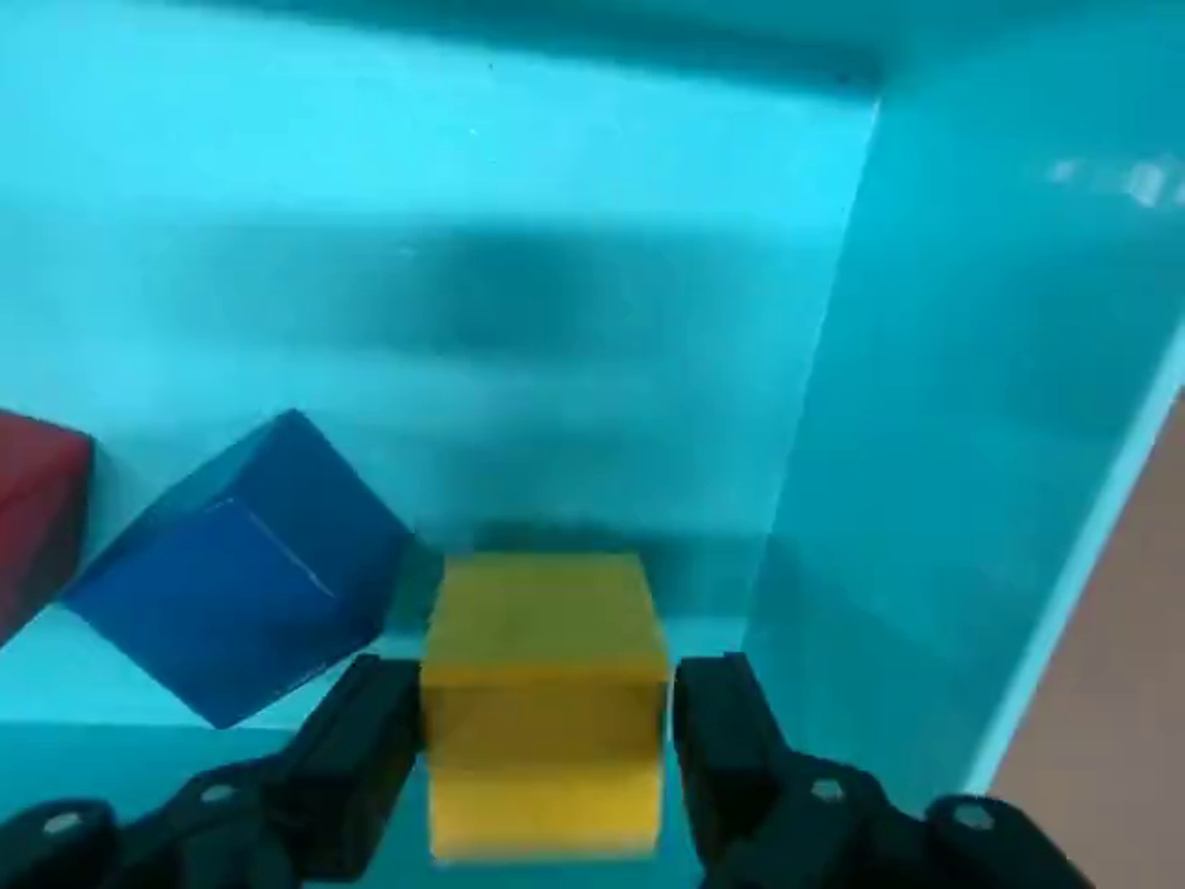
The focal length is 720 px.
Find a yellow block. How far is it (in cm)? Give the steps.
Position in the image: (545, 667)
Opposite edges: (423, 707), (663, 707)
Apparent size = 663 − 423 = 240 px
Actual size ≈ 4.6 cm
Depth = focal length × actual size ÷ apparent size = 720 × 4.6 ÷ 240 = 13.8 cm
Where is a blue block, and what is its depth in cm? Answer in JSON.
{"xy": [239, 565], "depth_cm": 15.4}
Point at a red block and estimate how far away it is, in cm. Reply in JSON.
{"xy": [37, 510], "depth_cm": 17.2}
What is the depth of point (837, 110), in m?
0.17
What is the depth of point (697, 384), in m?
0.20
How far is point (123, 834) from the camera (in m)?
0.09
